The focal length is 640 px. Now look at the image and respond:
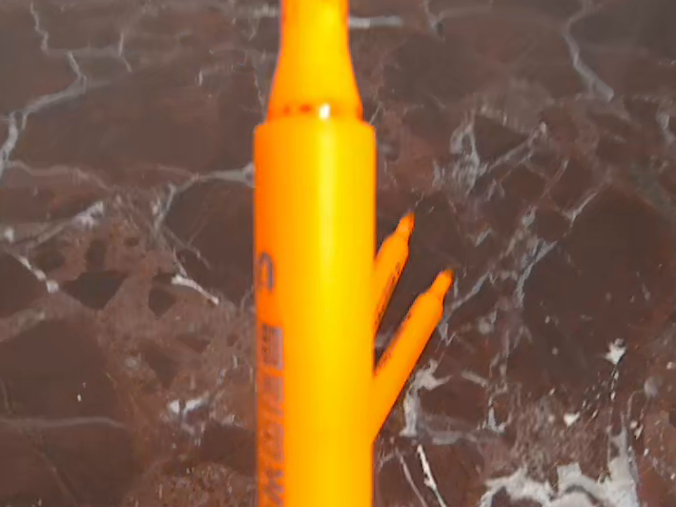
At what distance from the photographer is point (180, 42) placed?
44.6 cm

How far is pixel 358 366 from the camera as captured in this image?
79 mm

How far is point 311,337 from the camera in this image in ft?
0.247

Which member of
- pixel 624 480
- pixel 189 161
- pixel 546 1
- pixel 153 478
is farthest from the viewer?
pixel 546 1

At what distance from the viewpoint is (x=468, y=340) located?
12.99 inches

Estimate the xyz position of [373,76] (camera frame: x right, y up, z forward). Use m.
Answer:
(0.023, 0.109, 0.453)

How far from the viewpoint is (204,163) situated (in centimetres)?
38.1

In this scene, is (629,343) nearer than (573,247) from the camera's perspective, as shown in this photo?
Yes

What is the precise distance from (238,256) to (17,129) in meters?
0.155

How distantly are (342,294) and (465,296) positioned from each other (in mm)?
280

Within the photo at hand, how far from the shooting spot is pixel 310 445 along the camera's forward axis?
7.6cm

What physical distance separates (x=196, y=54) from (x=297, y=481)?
1.325 ft

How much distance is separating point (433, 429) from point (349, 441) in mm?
230

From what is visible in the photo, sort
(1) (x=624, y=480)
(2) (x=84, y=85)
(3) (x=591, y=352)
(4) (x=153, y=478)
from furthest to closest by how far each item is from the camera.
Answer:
(2) (x=84, y=85), (3) (x=591, y=352), (1) (x=624, y=480), (4) (x=153, y=478)

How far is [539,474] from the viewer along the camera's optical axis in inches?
11.39

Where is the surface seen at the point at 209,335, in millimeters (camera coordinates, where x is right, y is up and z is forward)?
(-63, -39, 310)

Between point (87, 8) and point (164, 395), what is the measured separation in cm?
29.0

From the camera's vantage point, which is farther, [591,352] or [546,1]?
[546,1]

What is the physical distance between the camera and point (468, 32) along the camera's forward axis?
50.3 centimetres

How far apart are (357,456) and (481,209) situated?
0.325 meters

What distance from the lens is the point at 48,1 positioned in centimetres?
45.4

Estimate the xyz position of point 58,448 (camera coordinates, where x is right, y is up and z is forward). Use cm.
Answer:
(-12.0, -7.9, 26.5)

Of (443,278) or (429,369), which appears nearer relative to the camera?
(429,369)
